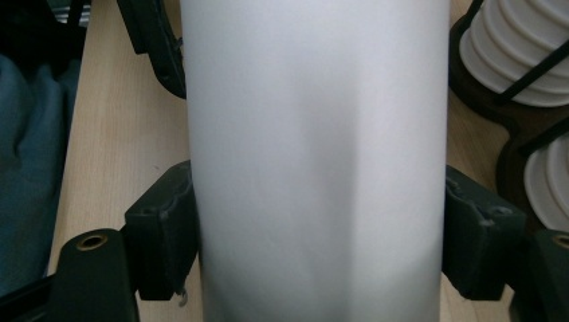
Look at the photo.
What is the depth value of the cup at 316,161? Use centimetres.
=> Its depth is about 5.9 cm.
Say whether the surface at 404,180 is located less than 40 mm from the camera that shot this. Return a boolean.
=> False
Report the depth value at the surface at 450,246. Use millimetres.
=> 75 mm from the camera.
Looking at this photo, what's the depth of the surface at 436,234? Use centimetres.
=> I'd say 7.1 cm.
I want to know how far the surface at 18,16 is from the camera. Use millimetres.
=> The camera is 234 mm from the surface at 18,16.
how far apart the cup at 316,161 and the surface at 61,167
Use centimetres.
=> It's about 21.3 cm.
